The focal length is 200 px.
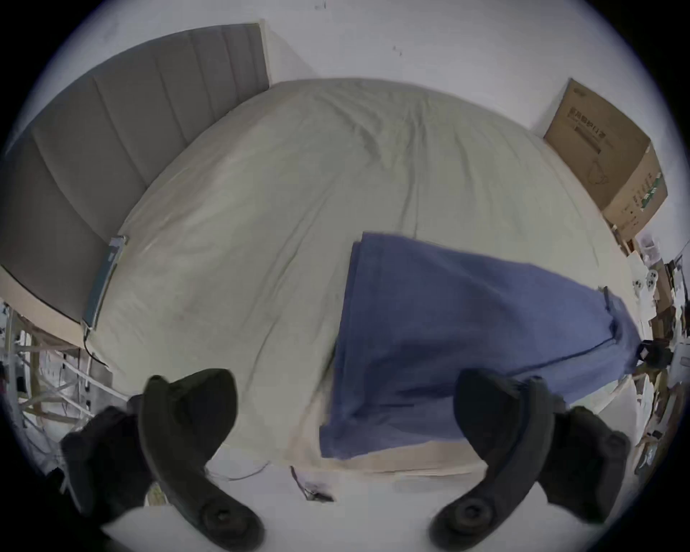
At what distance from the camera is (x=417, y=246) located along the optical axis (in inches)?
7.81

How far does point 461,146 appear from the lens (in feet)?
1.052

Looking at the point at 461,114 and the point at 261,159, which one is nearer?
the point at 261,159

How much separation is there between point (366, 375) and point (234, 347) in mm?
112

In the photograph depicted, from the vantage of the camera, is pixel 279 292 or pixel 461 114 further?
pixel 461 114

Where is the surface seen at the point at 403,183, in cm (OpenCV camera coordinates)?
(7.7, -12.4, 24.7)

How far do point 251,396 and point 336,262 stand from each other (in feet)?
0.460

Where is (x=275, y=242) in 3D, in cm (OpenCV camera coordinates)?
(-7.2, -3.5, 20.1)

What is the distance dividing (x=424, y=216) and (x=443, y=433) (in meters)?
0.222

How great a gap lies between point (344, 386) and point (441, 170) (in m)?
0.317

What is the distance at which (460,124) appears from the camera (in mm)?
389

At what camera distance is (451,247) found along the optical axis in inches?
7.98

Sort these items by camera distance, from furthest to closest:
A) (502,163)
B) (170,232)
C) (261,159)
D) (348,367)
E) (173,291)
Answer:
(502,163)
(261,159)
(170,232)
(173,291)
(348,367)

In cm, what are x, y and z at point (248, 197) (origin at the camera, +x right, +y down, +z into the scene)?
(-12.6, -10.3, 23.4)

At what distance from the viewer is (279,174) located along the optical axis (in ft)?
0.834

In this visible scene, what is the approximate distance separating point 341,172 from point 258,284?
0.183 metres

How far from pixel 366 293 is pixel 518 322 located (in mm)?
165

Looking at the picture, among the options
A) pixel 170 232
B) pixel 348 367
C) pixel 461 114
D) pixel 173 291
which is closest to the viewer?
pixel 348 367

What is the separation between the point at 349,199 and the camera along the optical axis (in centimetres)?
22.9

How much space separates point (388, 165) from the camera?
10.46 inches

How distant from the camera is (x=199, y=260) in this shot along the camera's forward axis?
0.190 m

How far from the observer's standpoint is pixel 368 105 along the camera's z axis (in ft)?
1.316
